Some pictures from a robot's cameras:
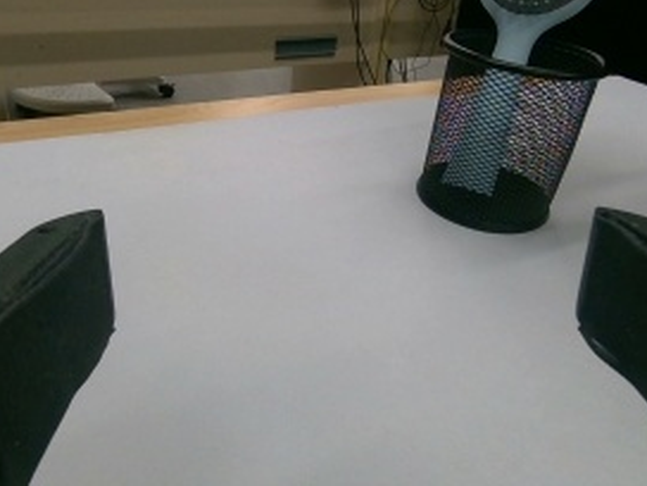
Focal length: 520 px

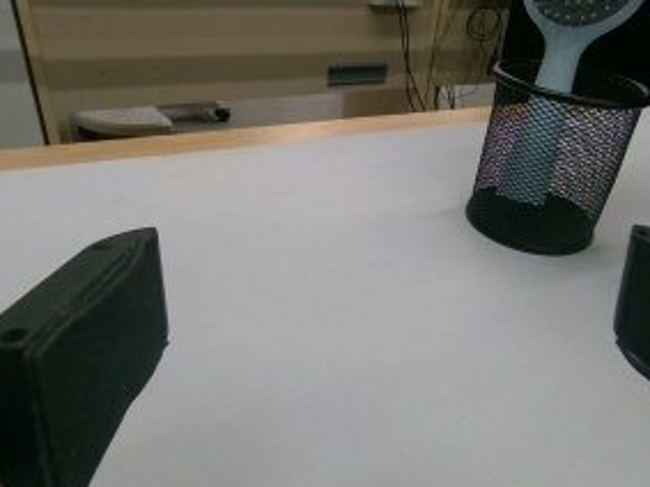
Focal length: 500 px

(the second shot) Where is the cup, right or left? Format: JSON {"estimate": "right"}
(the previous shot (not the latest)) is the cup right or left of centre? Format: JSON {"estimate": "right"}
